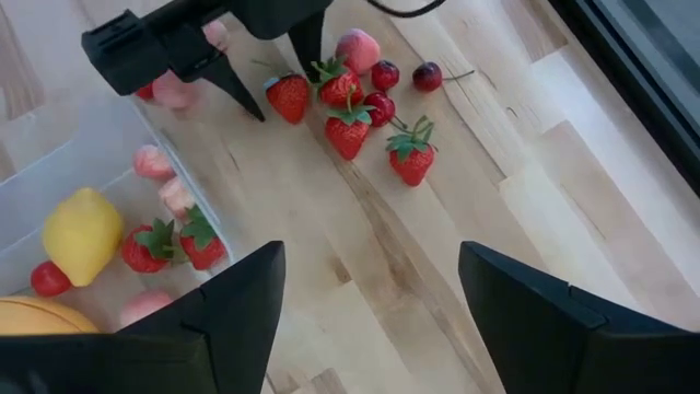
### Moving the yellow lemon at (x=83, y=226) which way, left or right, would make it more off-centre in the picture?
left

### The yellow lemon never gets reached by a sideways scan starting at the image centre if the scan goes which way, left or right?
right

